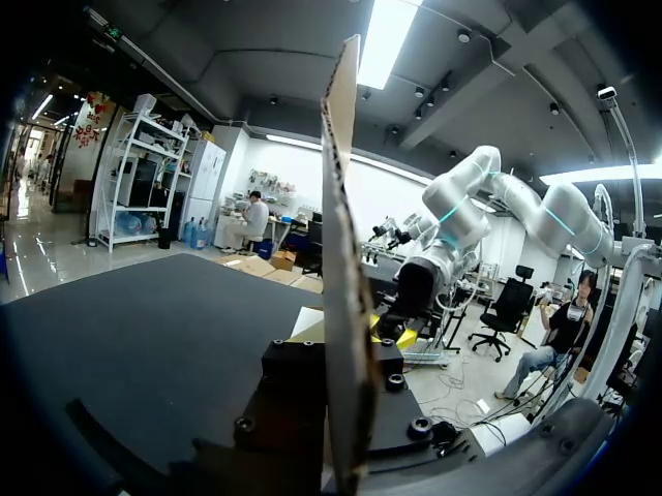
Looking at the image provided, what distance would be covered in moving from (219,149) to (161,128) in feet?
5.79

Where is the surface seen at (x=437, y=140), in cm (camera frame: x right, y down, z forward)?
(225.3, -222.1, 398.2)

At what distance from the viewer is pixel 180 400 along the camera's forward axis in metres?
0.15

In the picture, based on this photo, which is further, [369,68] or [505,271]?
[505,271]

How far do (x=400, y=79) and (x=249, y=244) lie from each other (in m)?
3.83

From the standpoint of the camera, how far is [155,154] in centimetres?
227.4

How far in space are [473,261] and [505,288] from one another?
68.22 inches

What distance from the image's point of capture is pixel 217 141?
4126 mm

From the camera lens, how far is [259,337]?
1.187ft

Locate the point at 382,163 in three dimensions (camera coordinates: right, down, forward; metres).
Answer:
(1.149, -1.839, 4.794)

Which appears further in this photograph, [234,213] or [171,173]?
[234,213]

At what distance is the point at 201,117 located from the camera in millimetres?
3807

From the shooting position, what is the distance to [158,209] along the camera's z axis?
2.52 meters

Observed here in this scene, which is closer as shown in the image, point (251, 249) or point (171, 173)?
point (171, 173)

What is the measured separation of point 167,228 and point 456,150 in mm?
5845

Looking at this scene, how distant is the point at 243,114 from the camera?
412.7cm

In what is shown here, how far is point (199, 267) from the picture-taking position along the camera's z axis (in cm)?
59.9
